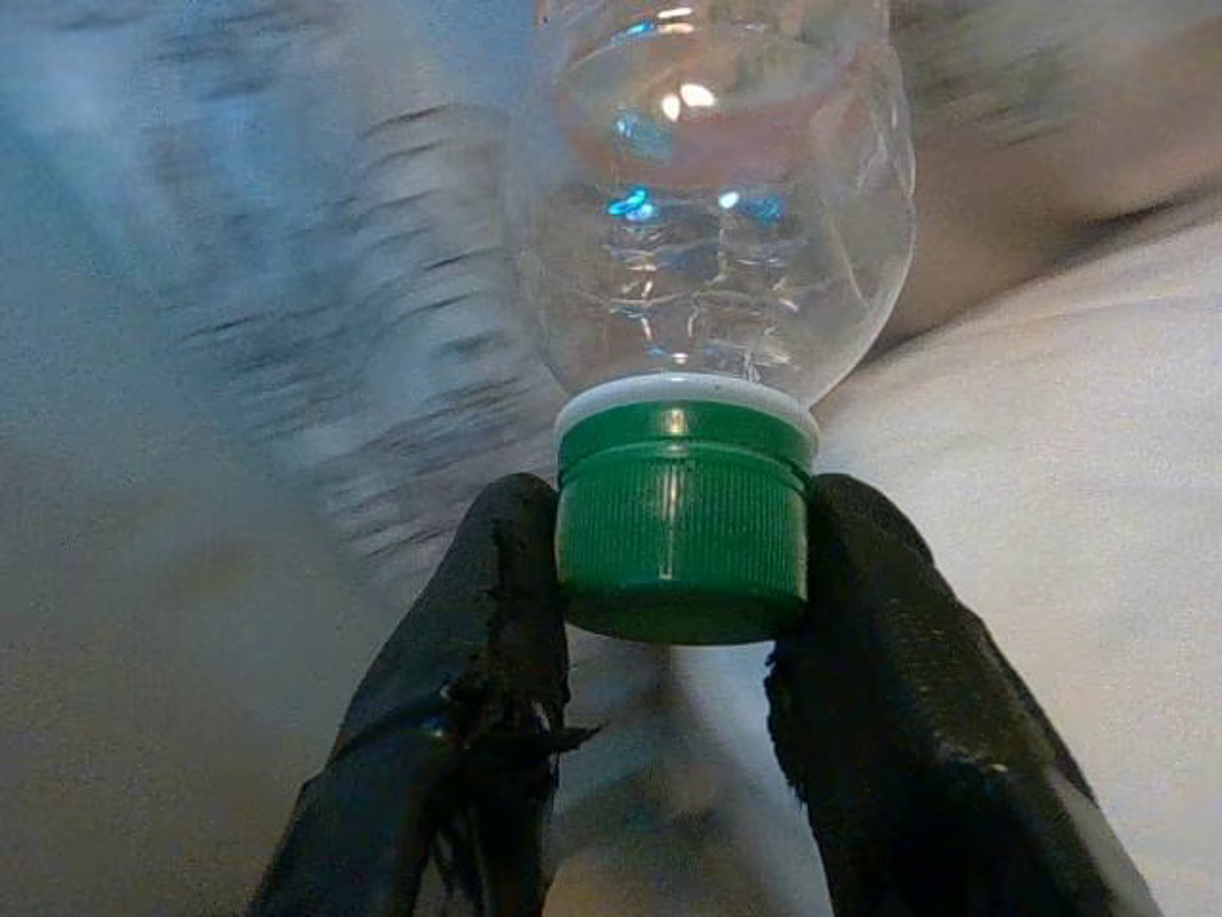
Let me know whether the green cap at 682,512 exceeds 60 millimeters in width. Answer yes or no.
no
